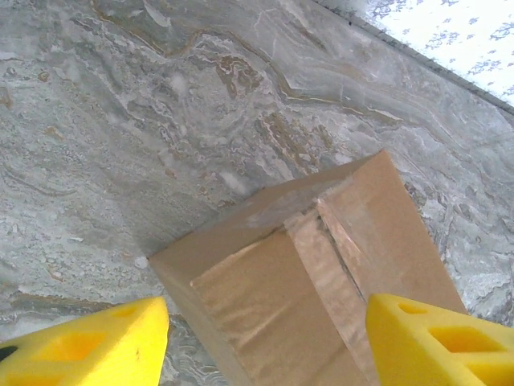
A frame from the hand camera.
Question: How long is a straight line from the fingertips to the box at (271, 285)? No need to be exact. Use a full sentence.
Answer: The separation between the fingertips and the box at (271, 285) measures 5 cm.

